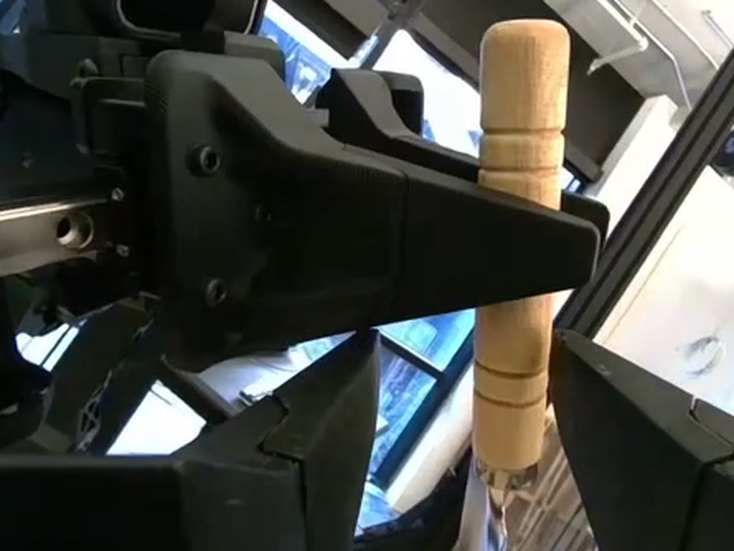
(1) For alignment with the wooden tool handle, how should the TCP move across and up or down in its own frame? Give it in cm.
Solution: right by 1.0, up by 5.9
